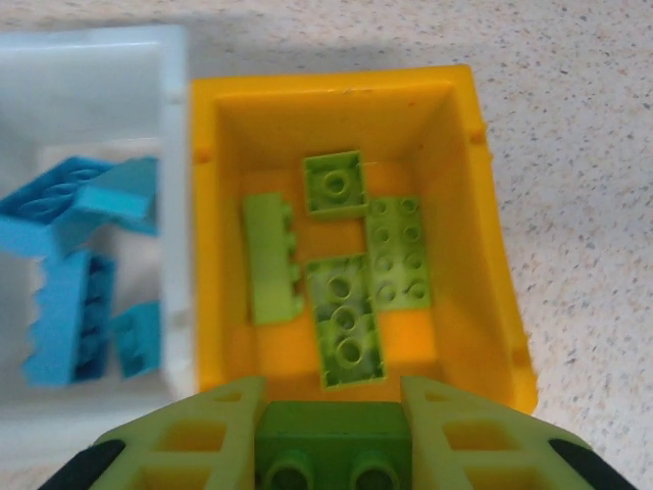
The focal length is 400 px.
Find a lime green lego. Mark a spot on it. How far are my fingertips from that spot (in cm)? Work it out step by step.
Where the fingertips would meet: at (333, 397), depth: about 9.3 cm
Lime green lego: at (275, 275), depth: about 19.0 cm
Forward = object depth - fingertip depth = 19.0 - 9.3 = 9.7 cm
Right of the fingertips: about -2.6 cm
Down from the fingertips: about -2.2 cm
Straight-line distance = sqrt(forward^2 + right^2 + down^2) = sqrt(9.7^2 + (-2.6)^2 + (-2.2)^2) = 10.3 cm
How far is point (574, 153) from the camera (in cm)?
25.0
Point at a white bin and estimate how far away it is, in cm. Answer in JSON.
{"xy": [94, 92], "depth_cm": 18.9}
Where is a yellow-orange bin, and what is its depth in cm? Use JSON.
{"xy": [413, 121], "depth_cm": 19.4}
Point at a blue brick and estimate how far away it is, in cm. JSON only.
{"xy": [42, 225], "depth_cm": 17.0}
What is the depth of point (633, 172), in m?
0.25
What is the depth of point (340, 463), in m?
0.07
